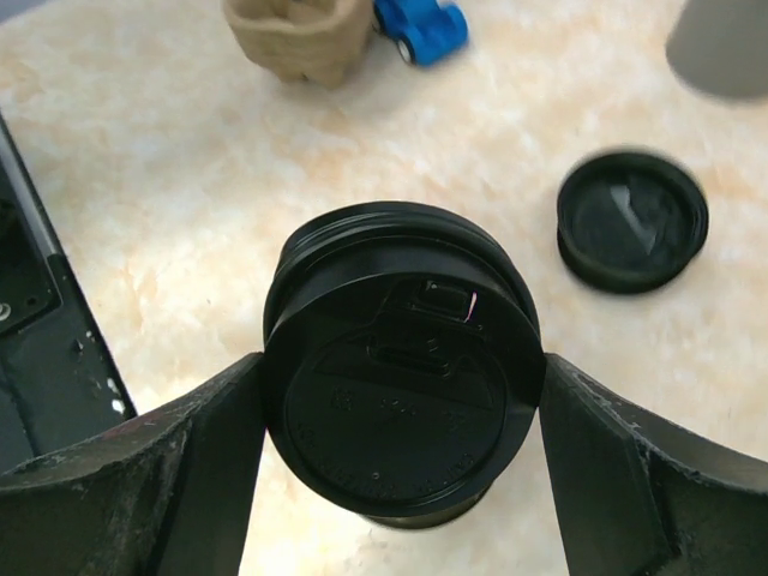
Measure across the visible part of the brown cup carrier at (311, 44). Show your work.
Physical size ≈ 10.0 cm
Opposite edges: (239, 44), (366, 44)
Apparent size = 366 − 239 = 127 px
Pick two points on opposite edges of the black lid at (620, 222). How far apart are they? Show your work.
Physical size ≈ 9.0 cm
Opposite edges: (558, 222), (707, 222)
Apparent size = 707 − 558 = 149 px
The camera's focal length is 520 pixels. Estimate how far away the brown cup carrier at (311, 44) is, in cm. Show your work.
Depth = focal length × physical size / apparent size = 520 × 10.0 / 127 = 40.9 cm
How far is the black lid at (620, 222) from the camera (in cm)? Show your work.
Depth = focal length × physical size / apparent size = 520 × 9.0 / 149 = 31.4 cm
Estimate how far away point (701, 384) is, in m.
0.342
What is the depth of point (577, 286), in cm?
37.4
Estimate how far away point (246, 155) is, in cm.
43.8
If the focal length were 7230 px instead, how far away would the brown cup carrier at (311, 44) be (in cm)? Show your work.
Depth = focal length × physical size / apparent size = 7230 × 10.0 / 127 = 569.3 cm
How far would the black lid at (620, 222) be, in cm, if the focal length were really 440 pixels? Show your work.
Depth = focal length × physical size / apparent size = 440 × 9.0 / 149 = 26.6 cm
